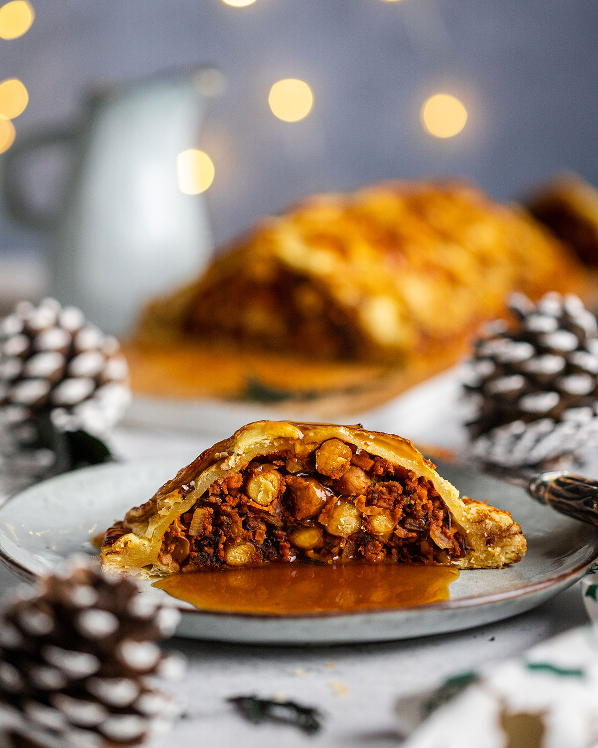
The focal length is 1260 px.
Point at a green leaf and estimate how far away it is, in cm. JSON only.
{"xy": [278, 712], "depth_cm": 33.9}
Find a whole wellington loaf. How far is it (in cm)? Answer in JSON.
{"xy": [369, 274], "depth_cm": 67.0}
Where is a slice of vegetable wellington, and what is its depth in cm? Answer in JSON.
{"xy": [311, 508], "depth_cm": 38.9}
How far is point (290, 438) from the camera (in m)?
0.385
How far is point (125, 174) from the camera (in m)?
0.670
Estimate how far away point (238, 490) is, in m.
0.390
